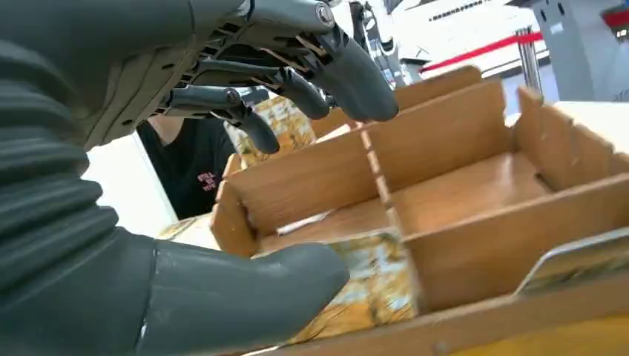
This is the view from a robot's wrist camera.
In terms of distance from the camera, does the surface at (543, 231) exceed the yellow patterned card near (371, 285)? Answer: yes
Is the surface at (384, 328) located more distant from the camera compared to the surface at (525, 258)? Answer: no
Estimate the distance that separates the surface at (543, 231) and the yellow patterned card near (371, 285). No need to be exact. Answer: approx. 0.09 m
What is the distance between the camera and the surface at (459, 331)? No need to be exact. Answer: approx. 0.11 m
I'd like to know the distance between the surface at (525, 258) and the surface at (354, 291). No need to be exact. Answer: approx. 0.09 m
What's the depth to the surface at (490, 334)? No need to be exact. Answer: approx. 0.11 m
